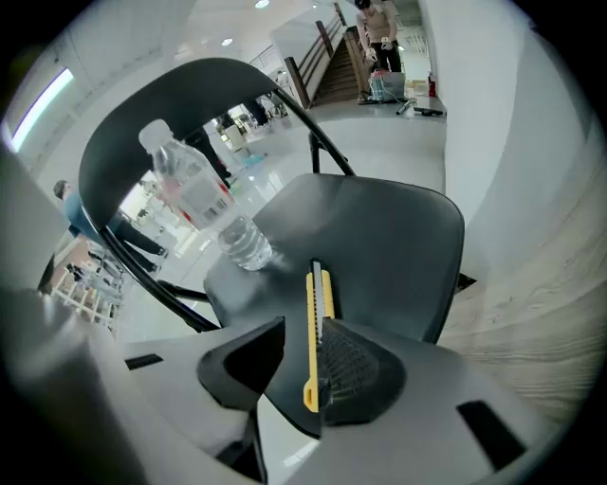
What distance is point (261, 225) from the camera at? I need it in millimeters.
approx. 306mm
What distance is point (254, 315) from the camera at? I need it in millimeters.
approx. 185mm
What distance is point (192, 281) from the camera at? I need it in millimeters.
approx. 1068mm
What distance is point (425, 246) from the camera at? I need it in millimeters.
approx. 150mm
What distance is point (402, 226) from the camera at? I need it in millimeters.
approx. 178mm
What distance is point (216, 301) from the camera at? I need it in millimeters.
approx. 234mm
